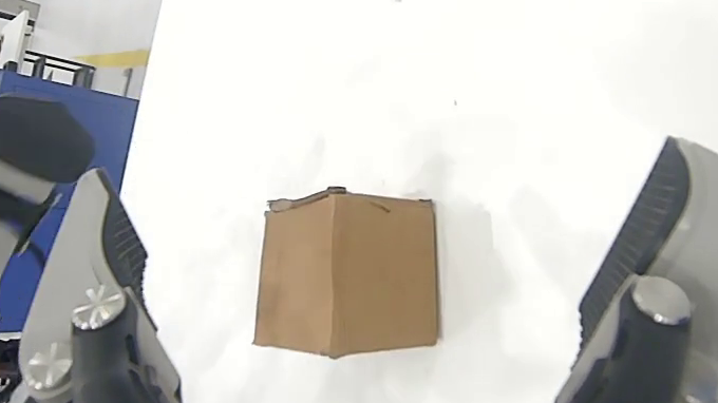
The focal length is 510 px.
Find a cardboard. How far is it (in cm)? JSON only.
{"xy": [345, 267], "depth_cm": 27.2}
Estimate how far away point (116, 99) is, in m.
1.35
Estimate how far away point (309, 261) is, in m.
0.28
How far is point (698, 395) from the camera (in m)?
0.07
